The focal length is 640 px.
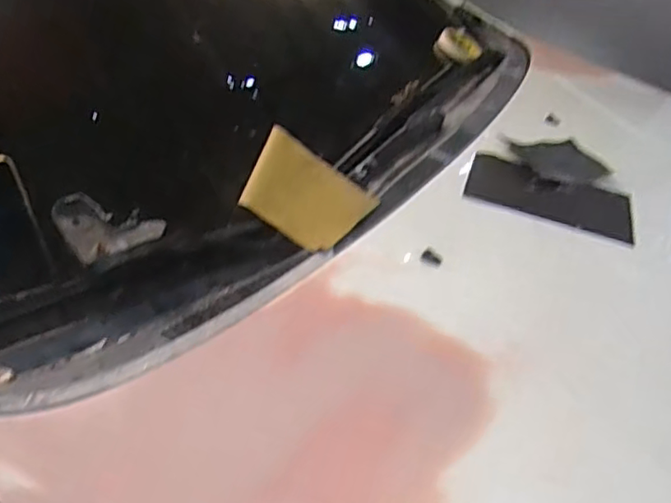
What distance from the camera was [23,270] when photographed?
640 millimetres

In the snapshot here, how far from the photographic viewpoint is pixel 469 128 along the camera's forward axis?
3.554ft

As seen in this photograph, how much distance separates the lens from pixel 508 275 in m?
0.746

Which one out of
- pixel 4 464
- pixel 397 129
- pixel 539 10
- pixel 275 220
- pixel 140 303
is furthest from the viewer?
pixel 539 10

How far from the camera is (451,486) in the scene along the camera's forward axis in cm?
54.1

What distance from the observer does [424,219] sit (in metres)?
0.826

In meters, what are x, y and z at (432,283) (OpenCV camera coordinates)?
(0.110, 0.036, 0.728)

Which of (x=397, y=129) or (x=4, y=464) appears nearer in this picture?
(x=4, y=464)

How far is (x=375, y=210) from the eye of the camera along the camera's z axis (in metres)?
0.844

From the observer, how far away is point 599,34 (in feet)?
8.344

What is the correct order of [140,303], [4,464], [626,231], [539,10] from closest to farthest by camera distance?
[4,464] < [140,303] < [626,231] < [539,10]

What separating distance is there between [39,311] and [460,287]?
44.8cm

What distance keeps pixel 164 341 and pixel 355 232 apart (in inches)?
11.08

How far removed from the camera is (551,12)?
8.229ft

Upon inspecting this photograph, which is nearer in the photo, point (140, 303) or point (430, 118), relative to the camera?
point (140, 303)

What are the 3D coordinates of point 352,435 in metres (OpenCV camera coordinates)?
(0.015, 0.161, 0.562)

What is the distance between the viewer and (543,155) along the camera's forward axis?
1.000 meters

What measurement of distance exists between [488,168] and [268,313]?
45.9 cm

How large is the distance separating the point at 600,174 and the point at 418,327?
47.4 centimetres

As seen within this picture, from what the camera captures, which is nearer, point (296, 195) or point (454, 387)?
point (454, 387)

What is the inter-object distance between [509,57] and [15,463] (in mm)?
1305

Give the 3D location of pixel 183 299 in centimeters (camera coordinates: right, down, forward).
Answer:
(-17.0, 5.4, 71.3)

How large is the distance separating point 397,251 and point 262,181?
7.84 inches
